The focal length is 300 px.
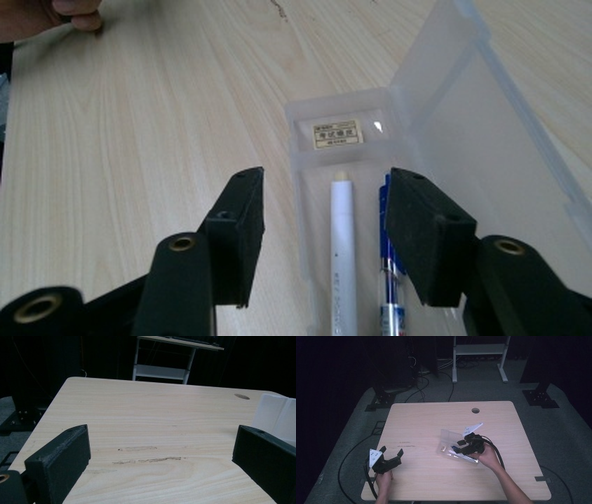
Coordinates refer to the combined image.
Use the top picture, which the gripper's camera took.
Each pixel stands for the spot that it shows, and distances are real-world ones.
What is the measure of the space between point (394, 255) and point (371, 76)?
5.59 inches

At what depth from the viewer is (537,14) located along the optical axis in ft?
0.82

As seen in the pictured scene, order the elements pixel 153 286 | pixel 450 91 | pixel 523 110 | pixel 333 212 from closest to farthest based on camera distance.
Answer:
pixel 153 286, pixel 523 110, pixel 450 91, pixel 333 212

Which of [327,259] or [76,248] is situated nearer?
[327,259]

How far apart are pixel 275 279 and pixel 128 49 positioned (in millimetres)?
263

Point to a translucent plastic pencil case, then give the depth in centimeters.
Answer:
(364, 140), 21.0 centimeters

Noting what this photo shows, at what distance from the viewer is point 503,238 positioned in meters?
0.07

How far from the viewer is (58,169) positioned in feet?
0.76

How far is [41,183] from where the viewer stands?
0.23m

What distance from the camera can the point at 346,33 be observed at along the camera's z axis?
0.878 ft

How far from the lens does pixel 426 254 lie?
7.5 cm

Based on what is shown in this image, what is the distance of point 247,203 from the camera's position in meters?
0.08

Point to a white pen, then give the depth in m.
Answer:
(342, 236), 0.165 m

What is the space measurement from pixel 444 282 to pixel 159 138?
221 mm

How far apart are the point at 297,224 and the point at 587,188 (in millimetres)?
172

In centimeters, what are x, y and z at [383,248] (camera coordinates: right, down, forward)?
(4.8, 4.4, 16.6)

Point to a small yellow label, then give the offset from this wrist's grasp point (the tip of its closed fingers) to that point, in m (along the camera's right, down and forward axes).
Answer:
[337,132], offset (0.021, -0.032, 0.103)

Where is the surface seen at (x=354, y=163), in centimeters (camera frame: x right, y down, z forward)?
(3.9, -0.3, 20.4)

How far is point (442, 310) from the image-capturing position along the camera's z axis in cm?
15.5

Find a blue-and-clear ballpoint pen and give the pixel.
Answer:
(387, 258)
